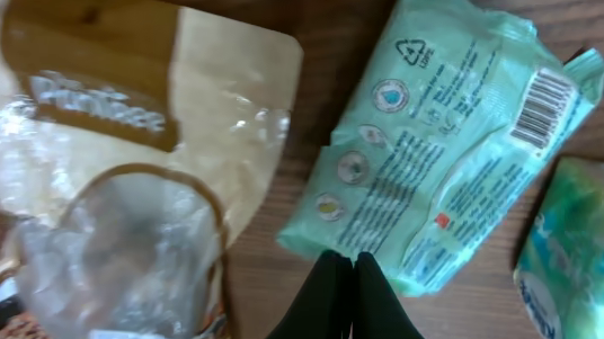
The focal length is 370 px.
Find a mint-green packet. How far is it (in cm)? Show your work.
Pixel: (458, 162)
Edge pixels: (350, 101), (526, 190)
Size in pixels = sqrt((526 - 350)**2 + (190 - 101)**2) = 197 px
Physical size ~ 7.3 cm
Distance = focal length * physical size / size in pixels = 370 * 7.3 / 197 = 13.7 cm
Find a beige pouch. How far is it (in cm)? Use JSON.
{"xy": [131, 151], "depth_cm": 15.3}
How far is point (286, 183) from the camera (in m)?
0.179
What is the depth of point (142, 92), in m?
0.136
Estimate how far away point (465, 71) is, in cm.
12.0
